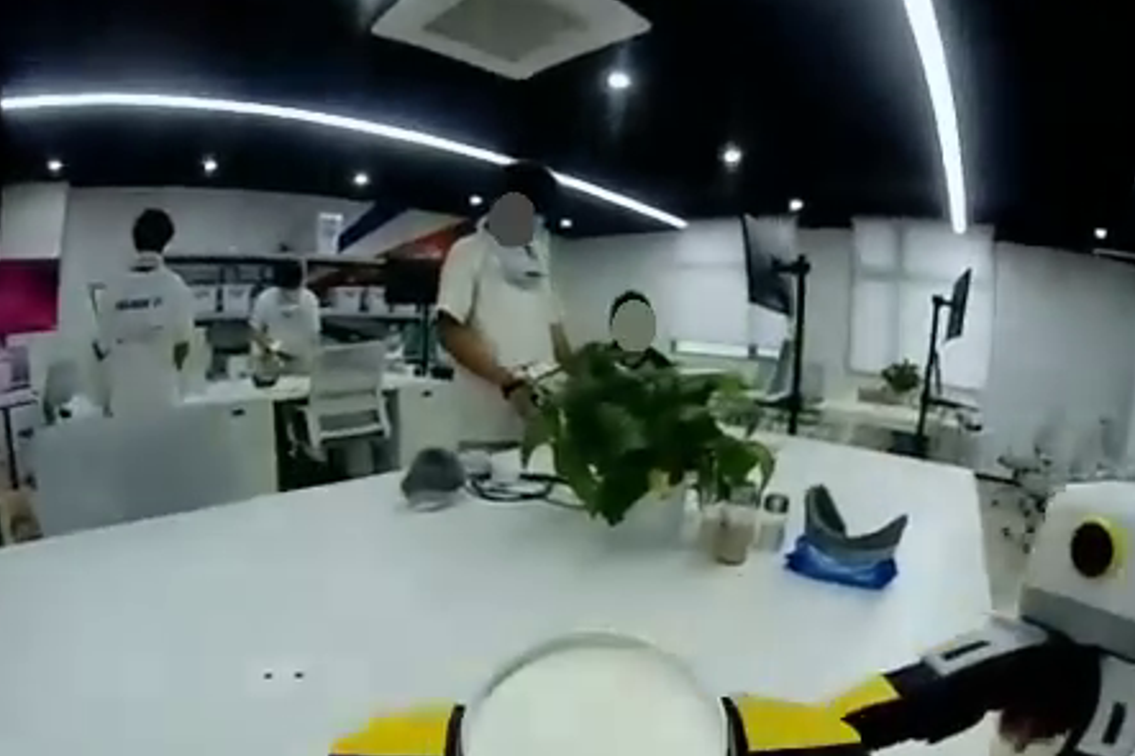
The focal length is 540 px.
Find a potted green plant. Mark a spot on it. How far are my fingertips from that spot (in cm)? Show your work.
Where the fingertips would meet: pixel (576, 658), depth: about 12.4 cm
Potted green plant: pixel (639, 431), depth: about 75.1 cm
Forward = object depth - fingertip depth = 75.1 - 12.4 = 62.7 cm
Right of the fingertips: about 7.5 cm
Down from the fingertips: about -7.5 cm
Straight-line distance = sqrt(forward^2 + right^2 + down^2) = sqrt(62.7^2 + 7.5^2 + (-7.5)^2) = 63.6 cm
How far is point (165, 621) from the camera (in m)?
0.488
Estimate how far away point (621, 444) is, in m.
0.745
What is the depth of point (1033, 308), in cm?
381.0
